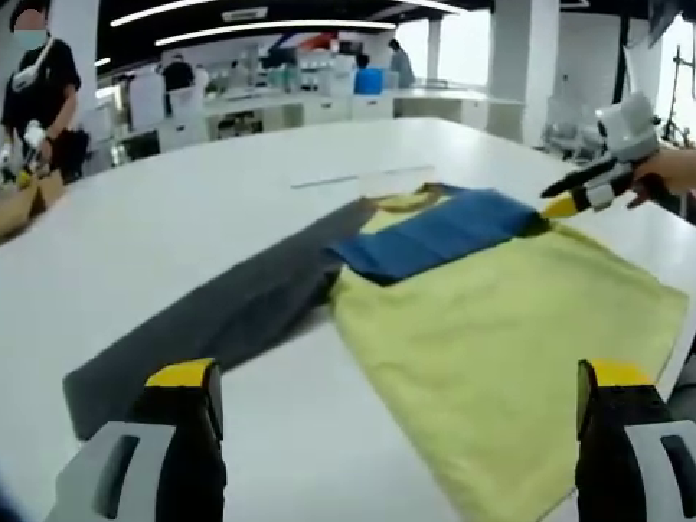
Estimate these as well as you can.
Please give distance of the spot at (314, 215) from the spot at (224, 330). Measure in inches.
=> 9.0 in.
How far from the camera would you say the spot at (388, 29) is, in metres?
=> 5.400 m.
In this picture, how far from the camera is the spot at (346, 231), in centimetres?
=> 38.2 cm.
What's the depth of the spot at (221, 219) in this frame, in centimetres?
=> 43.9 cm.
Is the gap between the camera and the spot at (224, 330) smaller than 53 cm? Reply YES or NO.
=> YES.
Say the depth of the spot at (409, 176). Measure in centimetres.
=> 55.5 cm.
